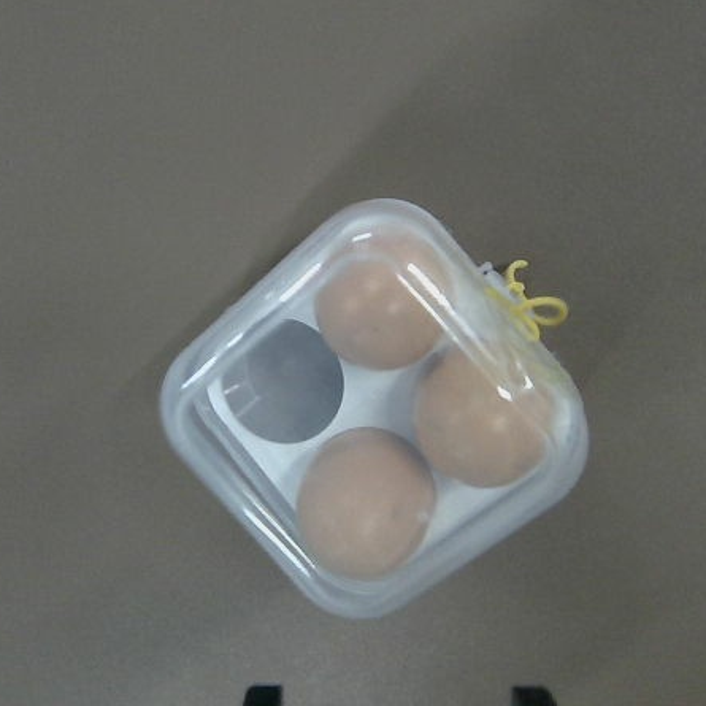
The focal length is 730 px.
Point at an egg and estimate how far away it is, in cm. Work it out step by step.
Location: (365, 503)
Opposite edges: (331, 570), (398, 437)
Span in the image = √((398 - 331)² + (570 - 437)²) = 149 px
Physical span ≈ 4.5 cm
Depth = focal length × physical span / span in the image = 730 × 4.5 / 149 = 22.0 cm
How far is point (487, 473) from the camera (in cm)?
20.2
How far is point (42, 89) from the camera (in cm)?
28.8
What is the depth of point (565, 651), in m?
0.258
